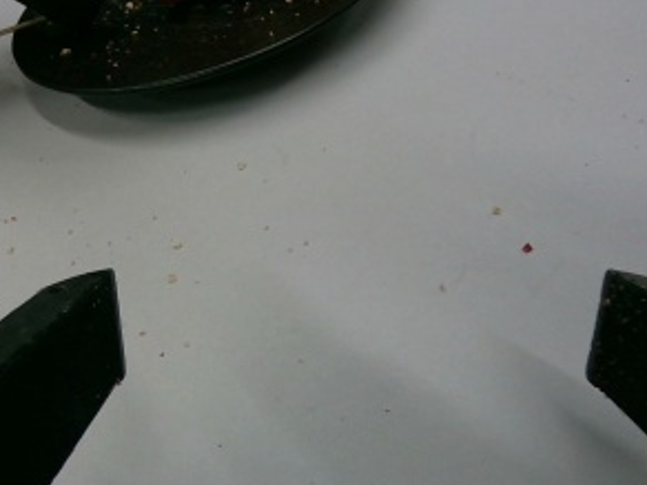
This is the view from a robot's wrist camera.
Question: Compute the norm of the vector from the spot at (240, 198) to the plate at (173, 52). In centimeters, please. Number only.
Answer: 9.7

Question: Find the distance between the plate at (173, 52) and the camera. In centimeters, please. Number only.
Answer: 22.1

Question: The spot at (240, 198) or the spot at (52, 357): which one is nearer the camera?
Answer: spot at (52, 357)

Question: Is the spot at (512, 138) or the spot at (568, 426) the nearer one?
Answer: spot at (568, 426)

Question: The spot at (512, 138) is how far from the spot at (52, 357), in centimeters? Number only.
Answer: 14.8

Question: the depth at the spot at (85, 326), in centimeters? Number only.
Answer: 7.6

